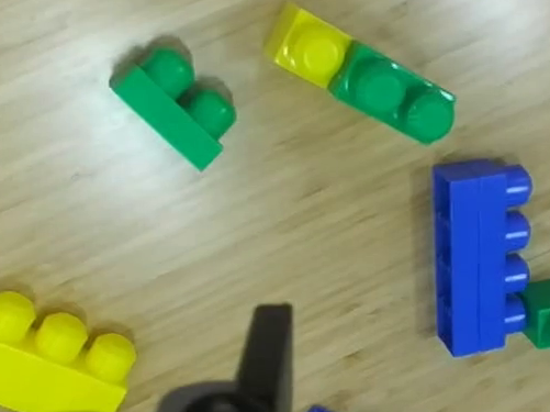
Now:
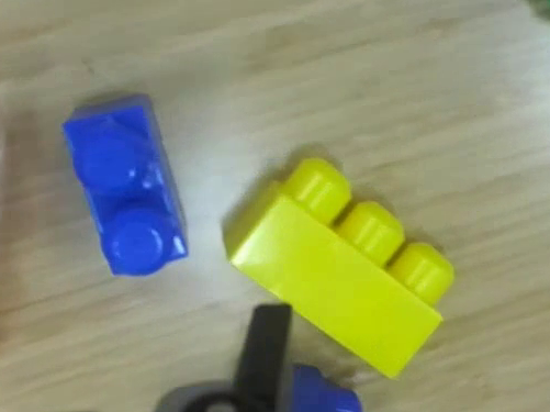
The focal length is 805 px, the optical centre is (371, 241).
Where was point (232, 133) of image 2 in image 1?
out of view
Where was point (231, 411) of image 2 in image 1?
on the gripper
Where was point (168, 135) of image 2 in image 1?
out of view
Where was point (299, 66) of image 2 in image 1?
out of view
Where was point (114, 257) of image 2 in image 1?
out of view
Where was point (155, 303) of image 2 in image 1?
out of view
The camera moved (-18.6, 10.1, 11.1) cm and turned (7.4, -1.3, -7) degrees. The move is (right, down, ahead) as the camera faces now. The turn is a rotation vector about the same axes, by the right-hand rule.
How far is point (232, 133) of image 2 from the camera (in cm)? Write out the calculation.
Match in image 1: out of view, so can't triangulate
Estimated depth ~ 35.8 cm
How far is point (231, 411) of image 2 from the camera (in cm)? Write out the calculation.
Match in image 1: it moves with the camera, so can't triangulate
Estimated depth ~ 11.4 cm
